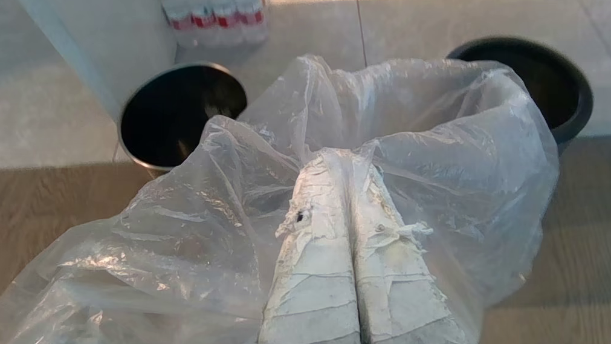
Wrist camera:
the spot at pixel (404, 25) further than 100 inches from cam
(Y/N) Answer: N.
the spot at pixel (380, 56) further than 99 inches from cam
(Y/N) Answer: N.
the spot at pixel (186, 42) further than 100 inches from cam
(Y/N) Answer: N.
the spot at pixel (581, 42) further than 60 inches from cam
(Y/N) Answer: N.
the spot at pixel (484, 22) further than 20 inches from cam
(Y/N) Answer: Y.
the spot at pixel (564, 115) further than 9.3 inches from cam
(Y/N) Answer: Y.
